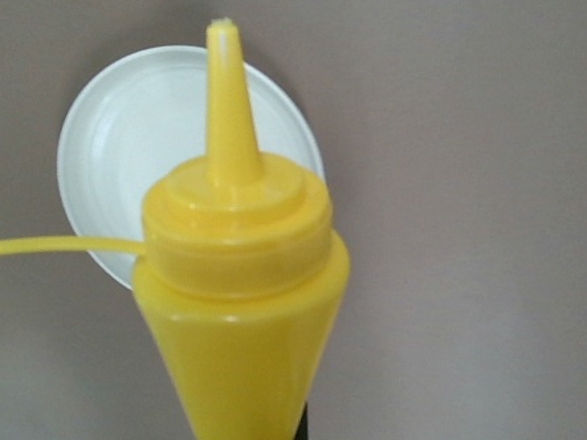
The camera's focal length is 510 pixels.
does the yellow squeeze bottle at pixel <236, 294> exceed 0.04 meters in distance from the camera Yes
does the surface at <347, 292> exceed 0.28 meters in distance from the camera Yes
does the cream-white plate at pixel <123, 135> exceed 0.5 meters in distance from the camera No
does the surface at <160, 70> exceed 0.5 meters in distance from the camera No
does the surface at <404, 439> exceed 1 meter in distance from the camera No
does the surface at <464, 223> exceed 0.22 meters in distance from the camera Yes
